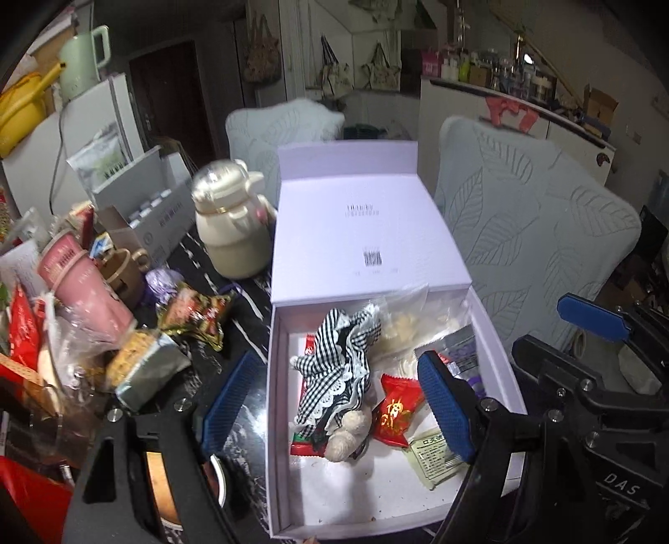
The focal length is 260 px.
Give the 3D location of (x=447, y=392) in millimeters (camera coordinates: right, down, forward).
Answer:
(43, 41, 83)

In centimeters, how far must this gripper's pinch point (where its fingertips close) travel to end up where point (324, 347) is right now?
6.3

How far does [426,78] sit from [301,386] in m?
1.65

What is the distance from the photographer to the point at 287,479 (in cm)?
17.9

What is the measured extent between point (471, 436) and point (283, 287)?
230 millimetres

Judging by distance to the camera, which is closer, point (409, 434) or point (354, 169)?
point (409, 434)

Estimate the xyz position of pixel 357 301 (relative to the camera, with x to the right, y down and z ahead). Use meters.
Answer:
(0.024, 0.019, 0.261)

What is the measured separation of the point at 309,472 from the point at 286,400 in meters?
0.08

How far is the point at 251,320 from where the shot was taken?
1.039ft

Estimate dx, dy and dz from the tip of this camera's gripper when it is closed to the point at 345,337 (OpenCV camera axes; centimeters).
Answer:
(1.0, 0.9, 7.4)

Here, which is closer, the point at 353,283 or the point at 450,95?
the point at 353,283

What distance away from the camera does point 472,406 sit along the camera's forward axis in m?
0.07

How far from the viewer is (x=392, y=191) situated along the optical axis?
35.5cm

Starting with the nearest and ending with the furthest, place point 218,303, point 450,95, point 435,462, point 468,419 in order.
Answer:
point 468,419, point 435,462, point 218,303, point 450,95

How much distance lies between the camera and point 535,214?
348 mm

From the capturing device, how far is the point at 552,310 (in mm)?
353

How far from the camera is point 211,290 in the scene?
35.6 cm

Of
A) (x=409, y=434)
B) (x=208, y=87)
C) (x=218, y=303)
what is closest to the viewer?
(x=409, y=434)

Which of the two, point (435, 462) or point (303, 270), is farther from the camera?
point (303, 270)

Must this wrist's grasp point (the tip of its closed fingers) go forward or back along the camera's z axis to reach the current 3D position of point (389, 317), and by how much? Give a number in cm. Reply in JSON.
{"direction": "forward", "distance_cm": 10.6}

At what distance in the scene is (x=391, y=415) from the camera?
19.5 centimetres

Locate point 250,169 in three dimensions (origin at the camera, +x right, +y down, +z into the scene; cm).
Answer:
(-21.1, -28.7, 58.2)

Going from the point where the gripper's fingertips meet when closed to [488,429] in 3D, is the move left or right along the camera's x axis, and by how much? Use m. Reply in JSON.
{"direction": "right", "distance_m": 0.049}

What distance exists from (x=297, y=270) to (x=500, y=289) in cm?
38.9

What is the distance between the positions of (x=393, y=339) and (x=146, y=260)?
0.40m

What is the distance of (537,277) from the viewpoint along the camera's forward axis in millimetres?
367

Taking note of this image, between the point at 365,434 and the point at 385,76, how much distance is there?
2472mm
